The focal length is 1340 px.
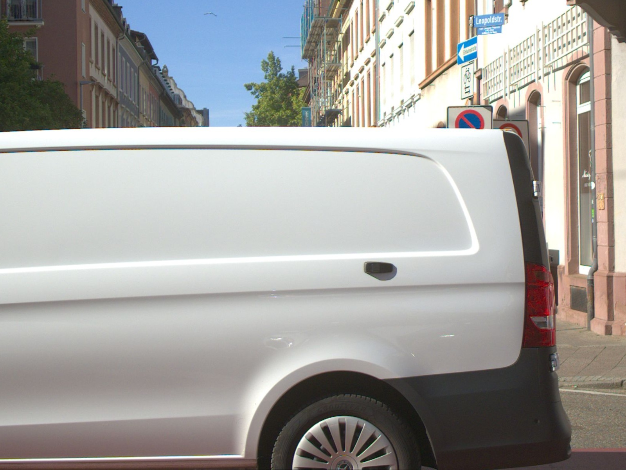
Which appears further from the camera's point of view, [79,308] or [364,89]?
[364,89]

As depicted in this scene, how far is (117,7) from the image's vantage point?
209 ft

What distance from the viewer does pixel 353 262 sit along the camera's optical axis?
599 centimetres

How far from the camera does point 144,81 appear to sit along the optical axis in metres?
79.5

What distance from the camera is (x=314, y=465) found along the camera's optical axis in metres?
6.02

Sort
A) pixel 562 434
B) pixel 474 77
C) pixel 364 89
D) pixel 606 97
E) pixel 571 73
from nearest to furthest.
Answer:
pixel 562 434 → pixel 606 97 → pixel 571 73 → pixel 474 77 → pixel 364 89

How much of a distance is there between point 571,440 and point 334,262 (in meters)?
1.28

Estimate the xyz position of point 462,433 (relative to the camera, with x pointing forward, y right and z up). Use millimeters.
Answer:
(5843, 652, -856)

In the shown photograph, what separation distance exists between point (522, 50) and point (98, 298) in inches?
675

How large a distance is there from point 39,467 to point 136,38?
6949 centimetres

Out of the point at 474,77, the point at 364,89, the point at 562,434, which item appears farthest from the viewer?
the point at 364,89

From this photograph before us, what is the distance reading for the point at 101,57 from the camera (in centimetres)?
5765

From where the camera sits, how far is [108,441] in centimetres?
606

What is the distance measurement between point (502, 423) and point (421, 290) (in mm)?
669

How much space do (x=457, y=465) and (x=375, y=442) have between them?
0.38 meters

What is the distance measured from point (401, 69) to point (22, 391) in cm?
3762

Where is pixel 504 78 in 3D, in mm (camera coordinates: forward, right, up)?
(24106, 3432, 2781)

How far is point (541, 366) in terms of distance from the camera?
584 cm

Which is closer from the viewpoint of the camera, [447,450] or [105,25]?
[447,450]

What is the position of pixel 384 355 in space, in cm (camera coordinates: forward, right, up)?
(592, 31, -53)

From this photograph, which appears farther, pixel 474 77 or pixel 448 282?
pixel 474 77

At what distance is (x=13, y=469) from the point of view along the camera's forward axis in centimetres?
612

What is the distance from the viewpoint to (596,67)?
18031 mm
